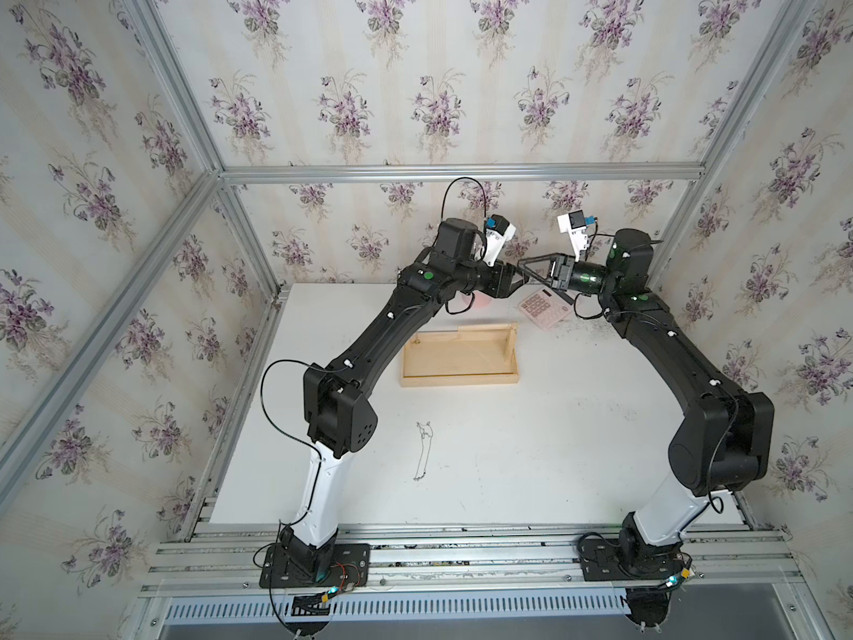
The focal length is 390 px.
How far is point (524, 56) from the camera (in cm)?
81.4
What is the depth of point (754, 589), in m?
0.758
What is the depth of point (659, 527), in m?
0.608
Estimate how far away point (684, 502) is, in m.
0.539
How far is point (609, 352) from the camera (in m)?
1.107
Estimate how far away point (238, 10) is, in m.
0.732
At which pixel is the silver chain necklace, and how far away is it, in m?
(426, 432), 0.922 m
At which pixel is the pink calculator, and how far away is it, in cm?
(544, 307), 115.9 cm
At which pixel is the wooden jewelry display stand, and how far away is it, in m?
(487, 354), 1.067 m
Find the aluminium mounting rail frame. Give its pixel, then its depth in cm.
(198, 571), 75.1 cm
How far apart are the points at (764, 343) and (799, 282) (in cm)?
14.7
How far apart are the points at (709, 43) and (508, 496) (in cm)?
102.5
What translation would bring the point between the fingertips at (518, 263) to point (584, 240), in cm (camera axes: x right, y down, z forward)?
11.4, -3.6, -4.1
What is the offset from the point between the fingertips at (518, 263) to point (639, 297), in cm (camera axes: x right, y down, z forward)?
18.1, 7.3, -11.0
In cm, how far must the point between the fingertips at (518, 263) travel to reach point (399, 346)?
31.2
